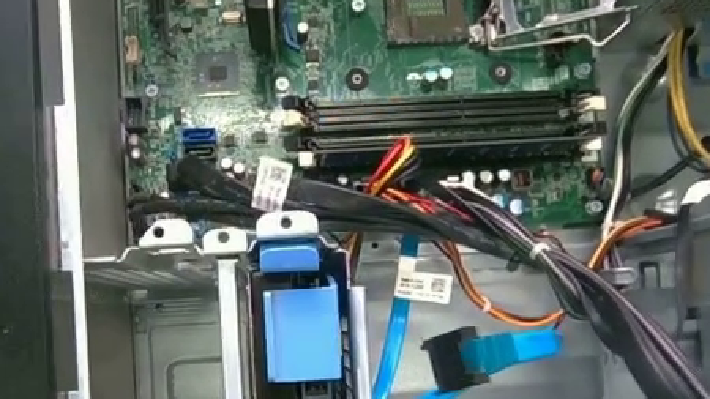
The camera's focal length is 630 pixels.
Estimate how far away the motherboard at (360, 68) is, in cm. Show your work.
Real span ≈ 24.1 cm
Endpoints: (125, 68), (594, 68)
Span in the image = 594 - 125 = 469 px
Distance = focal length · real span / span in the image = 630 · 24.1 / 469 = 32.4 cm
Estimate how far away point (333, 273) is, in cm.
18.7
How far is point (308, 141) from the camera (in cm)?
30.6
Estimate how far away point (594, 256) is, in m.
0.302
